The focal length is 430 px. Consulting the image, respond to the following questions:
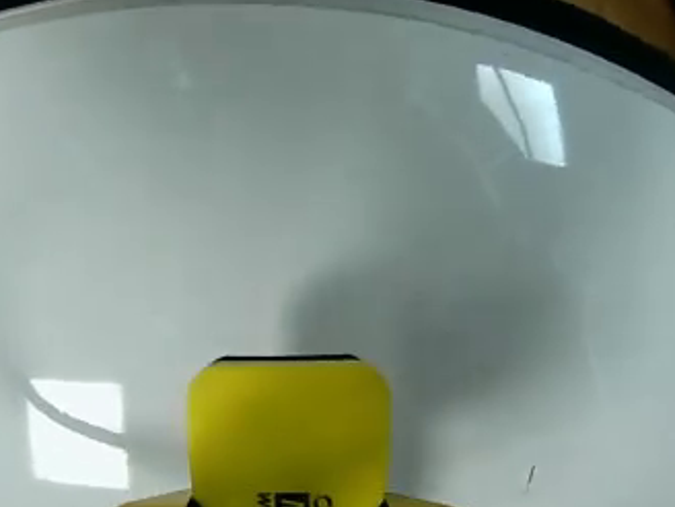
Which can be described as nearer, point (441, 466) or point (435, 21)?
point (441, 466)

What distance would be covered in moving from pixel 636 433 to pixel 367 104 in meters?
0.237

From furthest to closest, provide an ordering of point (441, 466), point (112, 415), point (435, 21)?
point (435, 21) → point (441, 466) → point (112, 415)

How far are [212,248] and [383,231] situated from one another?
71mm

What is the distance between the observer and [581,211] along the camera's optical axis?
0.667 feet

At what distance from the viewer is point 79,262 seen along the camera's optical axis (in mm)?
161

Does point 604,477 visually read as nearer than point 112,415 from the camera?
No

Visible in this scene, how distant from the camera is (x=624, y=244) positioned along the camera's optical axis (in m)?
0.207

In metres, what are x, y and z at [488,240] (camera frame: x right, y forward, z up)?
(0.070, 0.192, 0.007)

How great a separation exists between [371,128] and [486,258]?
3.04 inches

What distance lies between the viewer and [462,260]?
188mm

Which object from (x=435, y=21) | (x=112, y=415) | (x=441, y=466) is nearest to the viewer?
(x=112, y=415)

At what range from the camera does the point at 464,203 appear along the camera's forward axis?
0.191m

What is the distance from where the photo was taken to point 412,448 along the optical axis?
0.574 ft

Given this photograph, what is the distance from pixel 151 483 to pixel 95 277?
9.3cm

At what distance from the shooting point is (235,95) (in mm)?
181

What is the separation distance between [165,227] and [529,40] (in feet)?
0.718

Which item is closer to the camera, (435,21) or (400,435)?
(400,435)

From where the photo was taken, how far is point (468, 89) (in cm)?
20.0

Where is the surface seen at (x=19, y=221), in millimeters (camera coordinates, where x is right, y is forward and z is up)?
(-142, 158, 19)

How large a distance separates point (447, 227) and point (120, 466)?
0.585 ft

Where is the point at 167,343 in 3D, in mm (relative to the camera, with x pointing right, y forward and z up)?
(-69, 164, -36)

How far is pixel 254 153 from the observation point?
17.9 cm
